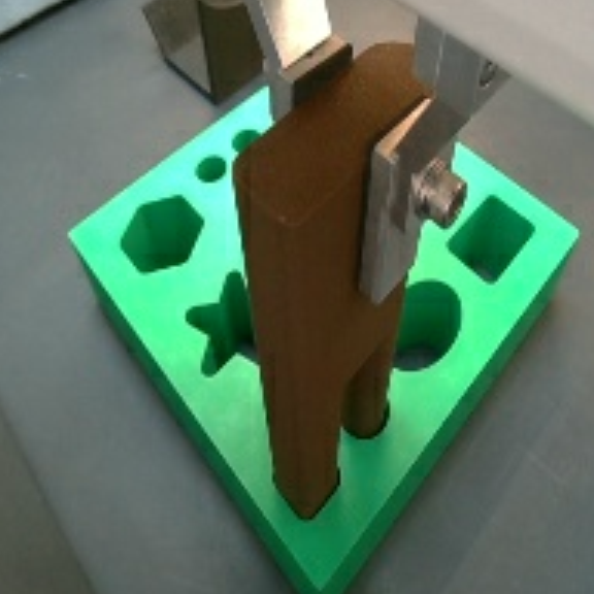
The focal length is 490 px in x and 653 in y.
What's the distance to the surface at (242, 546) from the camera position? 26.7 cm.
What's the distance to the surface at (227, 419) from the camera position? 24.9 cm.
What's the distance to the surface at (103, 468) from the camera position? 29.2 cm.
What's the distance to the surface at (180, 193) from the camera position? 33.0 cm.
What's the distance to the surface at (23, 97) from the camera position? 48.2 cm.
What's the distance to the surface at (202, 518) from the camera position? 27.5 cm.
